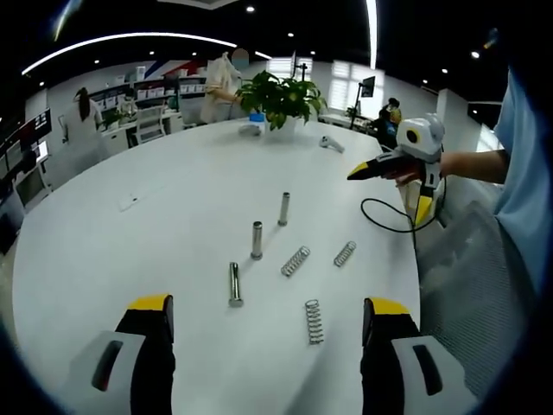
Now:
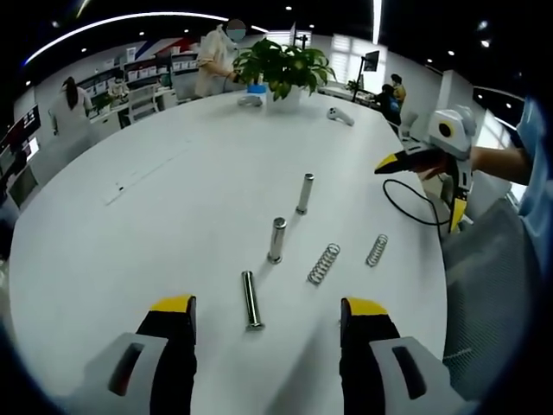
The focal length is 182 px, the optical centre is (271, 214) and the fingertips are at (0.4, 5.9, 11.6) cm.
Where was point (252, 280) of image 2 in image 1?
[237, 269]
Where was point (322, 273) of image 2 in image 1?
[293, 268]
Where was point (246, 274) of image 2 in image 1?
[233, 265]
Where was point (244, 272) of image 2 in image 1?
[232, 263]
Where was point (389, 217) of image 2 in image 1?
[361, 228]
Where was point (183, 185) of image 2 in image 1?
[187, 201]
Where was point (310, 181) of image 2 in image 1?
[287, 198]
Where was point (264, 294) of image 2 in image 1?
[246, 281]
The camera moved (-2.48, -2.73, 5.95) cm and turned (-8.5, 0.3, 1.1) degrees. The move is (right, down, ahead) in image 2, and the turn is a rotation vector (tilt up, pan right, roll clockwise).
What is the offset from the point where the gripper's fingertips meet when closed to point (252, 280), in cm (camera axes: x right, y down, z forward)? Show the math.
In image 1: (237, 269)
Lens distortion: small
Corrected for the turn = (237, 269) rotated by (8.5, -0.3, -1.1) degrees = (238, 241)
Shift in y = 241 − 280 = -39 px
Pixels from centre = 241 − 214 = 27 px
Depth = (focal length × move down − pixels from centre × move ahead) ÷ shift = (182 × (-2.73) − 27 × 5.95) ÷ (-39) = (-496.86 − 160.65) ÷ (-39) = -657.51 ÷ (-39) = 16.9 cm
Right of the camera ≈ -1.9 cm
Down from the camera ≈ 6.4 cm
Offset = (right, down, depth) − fingertips = (-1.9, 6.4, 16.9) − (0.4, 5.9, 11.6) = (-2.3, 0.5, 5.3) cm
Would the fingertips close on that exact spot? no
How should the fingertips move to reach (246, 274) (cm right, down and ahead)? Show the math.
In image 1: (233, 265)
Lens distortion: small
Corrected for the turn = (233, 265) rotated by (8.5, -0.3, -1.1) degrees = (234, 238)
Shift in y = 238 − 274 = -36 px
Pixels from centre = 238 − 214 = 24 px
Depth = (focal length × move down − pixels from centre × move ahead) ÷ shift = (182 × (-2.73) − 24 × 5.95) ÷ (-36) = (-496.86 − 142.8) ÷ (-36) = -639.66 ÷ (-36) = 17.8 cm
Right of the camera ≈ -2.6 cm
Down from the camera ≈ 6.1 cm
Offset = (right, down, depth) − fingertips = (-2.6, 6.1, 17.8) − (0.4, 5.9, 11.6) = (-3.0, 0.2, 6.2) cm
Would the fingertips close on that exact spot? no
